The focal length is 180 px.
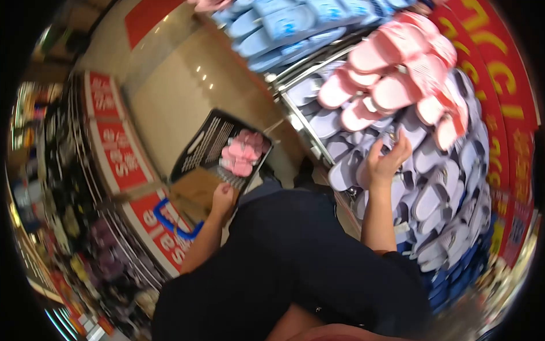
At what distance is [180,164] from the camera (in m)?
0.833

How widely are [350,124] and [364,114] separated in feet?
0.170

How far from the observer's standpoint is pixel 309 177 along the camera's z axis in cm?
124.3

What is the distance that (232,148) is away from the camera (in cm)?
122.4

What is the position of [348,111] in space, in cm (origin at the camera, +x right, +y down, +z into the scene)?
(20.9, -16.2, 43.8)

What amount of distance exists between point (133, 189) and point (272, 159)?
117.6 cm

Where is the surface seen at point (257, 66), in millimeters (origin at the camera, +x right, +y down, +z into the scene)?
(-46, -301, 450)

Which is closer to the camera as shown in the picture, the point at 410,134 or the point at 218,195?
the point at 410,134

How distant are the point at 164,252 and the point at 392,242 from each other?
1.315m

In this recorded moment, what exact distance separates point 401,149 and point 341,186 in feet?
0.710

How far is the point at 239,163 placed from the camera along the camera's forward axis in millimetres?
1264

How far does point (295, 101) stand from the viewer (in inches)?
20.08

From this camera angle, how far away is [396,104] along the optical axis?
33.5 cm

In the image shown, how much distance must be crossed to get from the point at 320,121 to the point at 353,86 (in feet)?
0.499

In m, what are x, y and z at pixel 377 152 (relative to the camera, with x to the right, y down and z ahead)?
(0.238, -0.041, 0.349)

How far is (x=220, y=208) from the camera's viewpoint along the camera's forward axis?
0.530 meters

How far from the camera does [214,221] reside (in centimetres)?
49.1

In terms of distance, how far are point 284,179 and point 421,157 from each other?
3.353 feet

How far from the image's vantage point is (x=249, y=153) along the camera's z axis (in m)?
1.184
